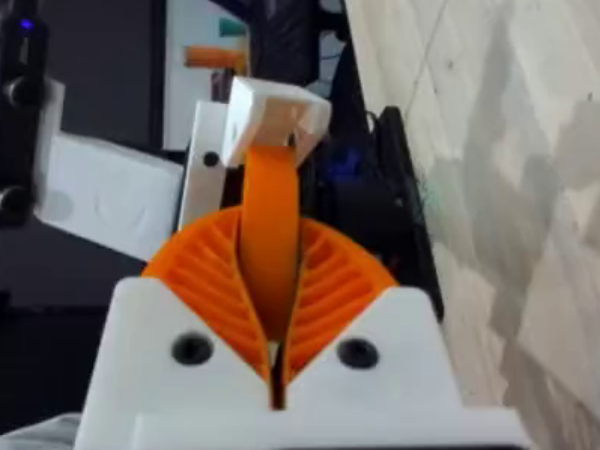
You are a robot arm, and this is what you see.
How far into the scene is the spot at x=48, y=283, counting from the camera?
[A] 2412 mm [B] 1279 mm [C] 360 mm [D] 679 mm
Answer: A
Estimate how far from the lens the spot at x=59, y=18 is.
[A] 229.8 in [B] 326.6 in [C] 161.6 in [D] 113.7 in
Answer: D
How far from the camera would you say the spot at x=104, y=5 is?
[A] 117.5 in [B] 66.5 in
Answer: A
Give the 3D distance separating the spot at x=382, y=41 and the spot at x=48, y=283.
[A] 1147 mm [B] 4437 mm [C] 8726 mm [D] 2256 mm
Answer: D
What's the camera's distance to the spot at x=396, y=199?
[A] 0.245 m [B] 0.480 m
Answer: B
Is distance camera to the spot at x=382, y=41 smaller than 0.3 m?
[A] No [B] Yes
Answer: A
